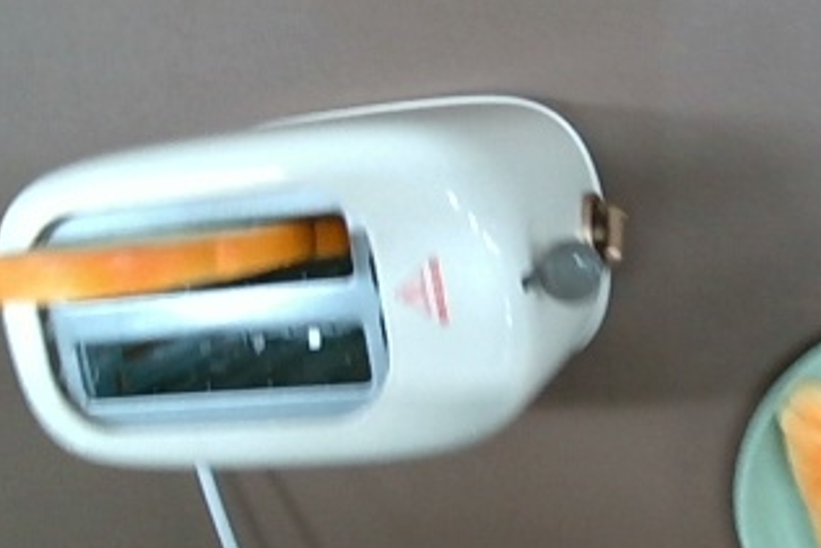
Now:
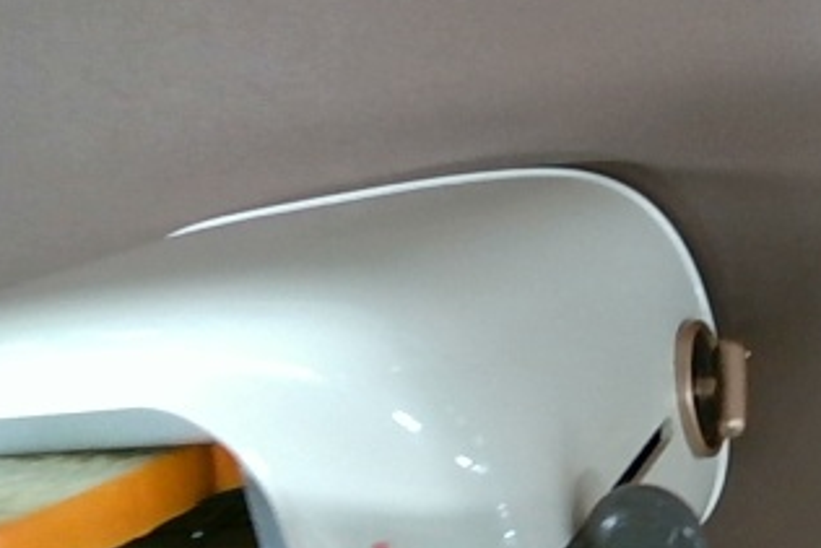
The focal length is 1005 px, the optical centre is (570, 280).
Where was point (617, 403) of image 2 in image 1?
[551, 218]
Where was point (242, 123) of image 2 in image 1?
[278, 59]
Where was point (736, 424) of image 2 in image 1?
[616, 254]
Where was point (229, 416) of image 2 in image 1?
[350, 192]
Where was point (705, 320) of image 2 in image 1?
[598, 194]
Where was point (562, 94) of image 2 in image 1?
[510, 52]
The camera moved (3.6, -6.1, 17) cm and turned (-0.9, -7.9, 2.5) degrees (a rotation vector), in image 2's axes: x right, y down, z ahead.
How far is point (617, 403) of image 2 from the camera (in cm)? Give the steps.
In image 1: (551, 218)
Lens distortion: small
Corrected for the turn = (551, 218) rotated by (0.9, 7.9, -2.5) degrees = (687, 199)
Parallax in y = 199 − 403 = -204 px
Pixels from centre = 199 − 280 = -81 px
Depth = (focal length × move down − pixels from centre × move ahead) / parallax = (1005 × (-6.1) − (-81) × 17) / (-204) = (-6130.5 − (-1377)) / (-204) = -4753.5 / (-204) = 23.3 cm
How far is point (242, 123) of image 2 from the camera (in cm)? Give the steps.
In image 1: (278, 59)
Lens distortion: small
Corrected for the turn = (278, 59) rotated by (0.9, 7.9, -2.5) degrees = (413, 59)
Parallax in x = 413 − 242 = 171 px
Pixels from centre = 413 − 570 = -157 px
Depth = (focal length × move right − pixels from centre × move ahead) / parallax = (1005 × 3.6 − (-157) × 17) / 171 = (3618 − (-2669)) / 171 = 6287 / 171 = 36.8 cm
